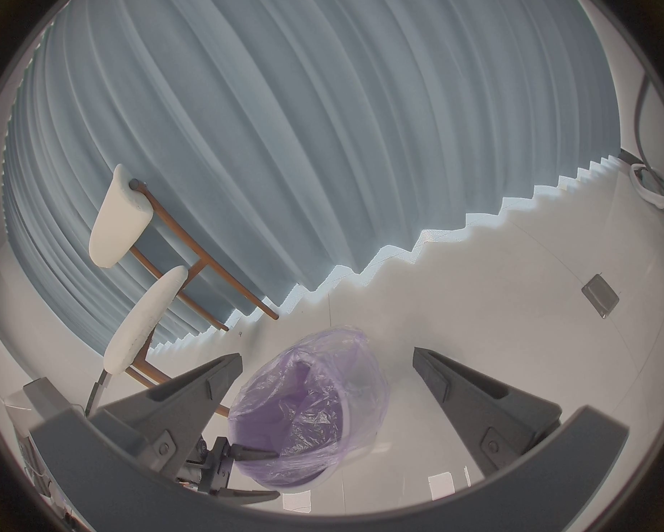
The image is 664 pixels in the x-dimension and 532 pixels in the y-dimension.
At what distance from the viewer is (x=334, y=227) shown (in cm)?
58.7

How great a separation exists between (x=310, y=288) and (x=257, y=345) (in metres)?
0.34

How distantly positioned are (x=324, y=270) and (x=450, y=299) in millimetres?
472

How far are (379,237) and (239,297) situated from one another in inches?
26.44

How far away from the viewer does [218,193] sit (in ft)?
1.78

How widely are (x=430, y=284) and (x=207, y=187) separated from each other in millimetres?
796

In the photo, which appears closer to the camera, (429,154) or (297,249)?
(429,154)

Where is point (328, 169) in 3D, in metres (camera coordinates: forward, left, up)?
(0.504, 0.009, 0.279)

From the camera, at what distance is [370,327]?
1.845ft

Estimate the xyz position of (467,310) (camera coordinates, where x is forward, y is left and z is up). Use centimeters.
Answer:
(44.5, -37.9, -12.4)

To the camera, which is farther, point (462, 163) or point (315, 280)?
point (315, 280)

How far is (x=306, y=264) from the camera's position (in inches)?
27.49

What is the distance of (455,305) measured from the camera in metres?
0.47

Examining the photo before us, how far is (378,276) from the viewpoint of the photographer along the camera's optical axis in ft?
2.29

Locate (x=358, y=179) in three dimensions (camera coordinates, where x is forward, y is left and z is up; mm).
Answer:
(572, -88, 280)

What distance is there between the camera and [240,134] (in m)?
0.43

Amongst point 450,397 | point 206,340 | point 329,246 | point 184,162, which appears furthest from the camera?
point 206,340

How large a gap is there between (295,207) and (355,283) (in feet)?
1.19

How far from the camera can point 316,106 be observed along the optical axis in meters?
0.41

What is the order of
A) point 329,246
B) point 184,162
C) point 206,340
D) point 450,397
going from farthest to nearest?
point 206,340 > point 329,246 > point 184,162 > point 450,397

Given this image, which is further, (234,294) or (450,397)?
(234,294)

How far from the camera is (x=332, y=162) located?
0.50 m

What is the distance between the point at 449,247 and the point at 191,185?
0.92 metres
